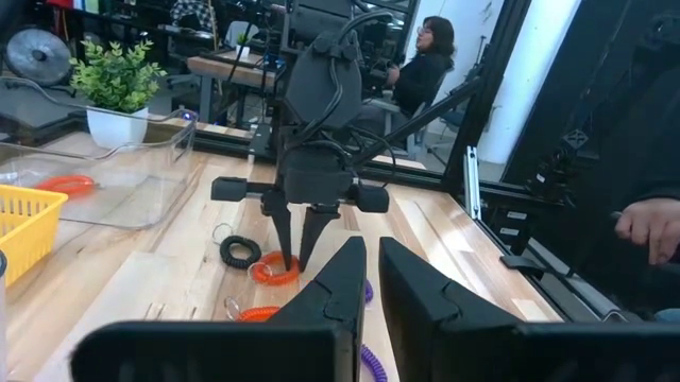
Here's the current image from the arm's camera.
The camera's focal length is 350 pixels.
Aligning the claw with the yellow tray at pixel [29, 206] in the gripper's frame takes 30 cm to the left and 6 cm down.
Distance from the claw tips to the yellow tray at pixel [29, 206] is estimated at 36 cm.
